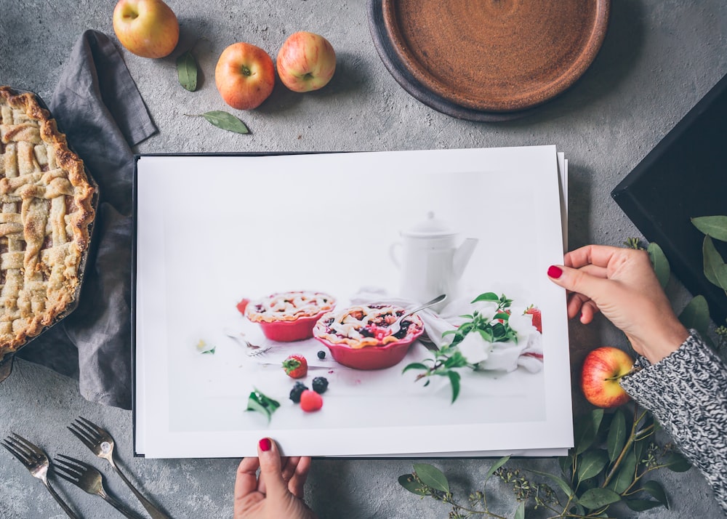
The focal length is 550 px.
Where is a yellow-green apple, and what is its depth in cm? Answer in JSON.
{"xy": [244, 75], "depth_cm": 61.1}
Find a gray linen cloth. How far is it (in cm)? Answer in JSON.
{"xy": [109, 263], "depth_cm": 61.4}
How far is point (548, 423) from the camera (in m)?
0.616
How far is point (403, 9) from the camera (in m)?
0.620
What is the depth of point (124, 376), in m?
0.623
